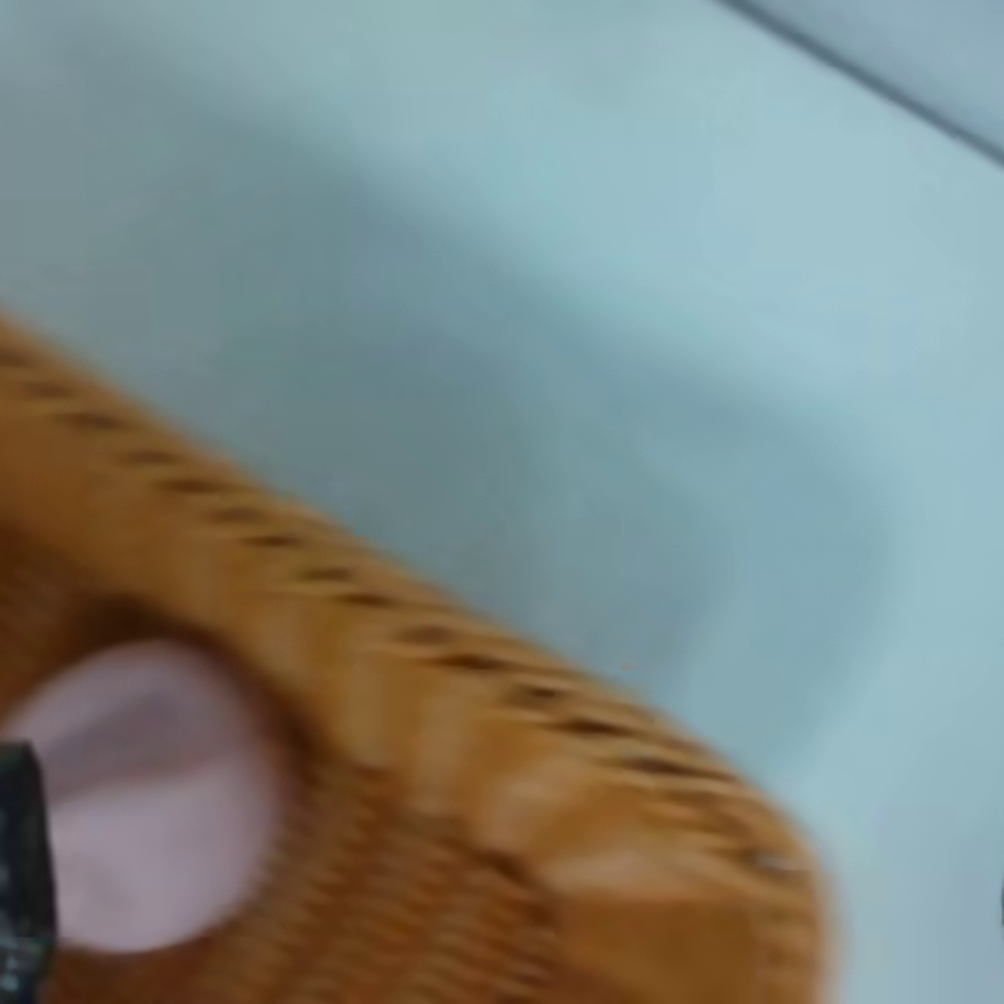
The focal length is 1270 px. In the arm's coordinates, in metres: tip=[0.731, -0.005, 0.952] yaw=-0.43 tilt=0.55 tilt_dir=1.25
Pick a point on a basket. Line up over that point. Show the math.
Basket: at (509, 835)
Going straight down, the gripper lands at: (526, 752)
Error right in the image ≈ -0.004 m
Error up in the image ≈ -0.023 m
Image right, in the arm's axes = (cos(yaw), sin(yaw)) = (cos(-0.43), sin(-0.43)) = (0.909, -0.417)
Image up, in the arm's axes = (-sin(yaw), cos(yaw)) = (0.417, 0.909)
Move = error right × image right + error up × image up = -0.004 × (0.909, -0.417) + (-0.023) × (0.417, 0.909) = (-0.013, -0.019) m
Target = tip + move = (0.731, -0.005) + (-0.013, -0.019) = (0.718, -0.024) m
Distance to move = √((-0.013)² + (-0.019)²) = 0.023 m
Lined up already (within 0.02 m)? 0.023 ≥ 0.02, so no
